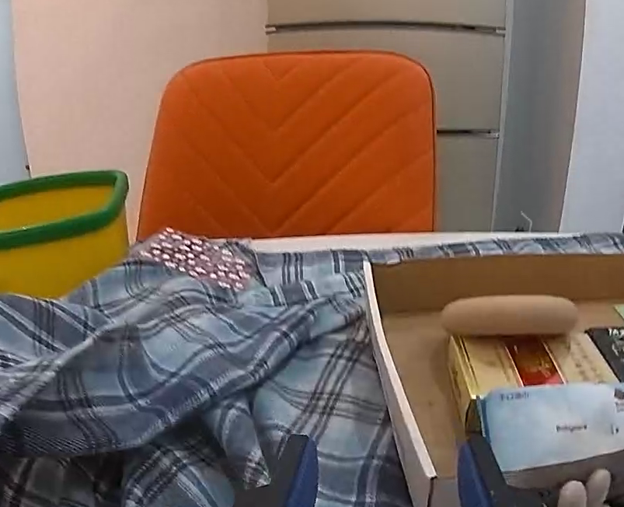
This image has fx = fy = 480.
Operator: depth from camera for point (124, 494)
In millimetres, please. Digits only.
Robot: 168
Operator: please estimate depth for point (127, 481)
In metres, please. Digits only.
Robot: 0.173
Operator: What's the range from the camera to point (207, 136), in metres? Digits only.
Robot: 0.561
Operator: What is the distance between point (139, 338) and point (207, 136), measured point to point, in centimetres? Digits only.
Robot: 38.4
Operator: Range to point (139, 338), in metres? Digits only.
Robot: 0.226
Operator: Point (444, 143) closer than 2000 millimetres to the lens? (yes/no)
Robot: yes
